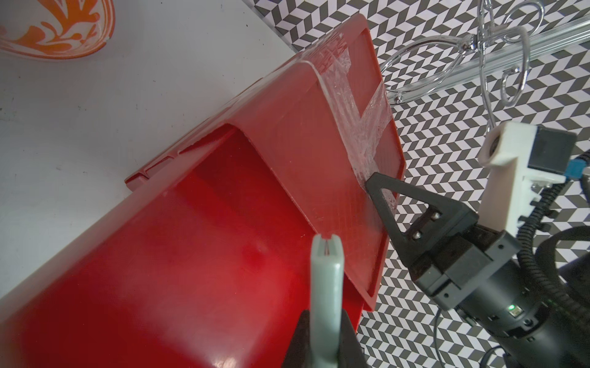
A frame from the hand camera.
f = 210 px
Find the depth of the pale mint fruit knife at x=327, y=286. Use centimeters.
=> About 6.8 cm.
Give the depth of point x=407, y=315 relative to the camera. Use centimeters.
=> About 57.7 cm.
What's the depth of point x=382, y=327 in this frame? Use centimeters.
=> About 61.4 cm.
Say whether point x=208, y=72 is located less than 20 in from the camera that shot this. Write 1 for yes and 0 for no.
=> 1
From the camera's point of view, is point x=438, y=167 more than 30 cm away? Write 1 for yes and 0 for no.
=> 1
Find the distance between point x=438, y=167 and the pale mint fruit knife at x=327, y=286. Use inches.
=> About 25.0 in.
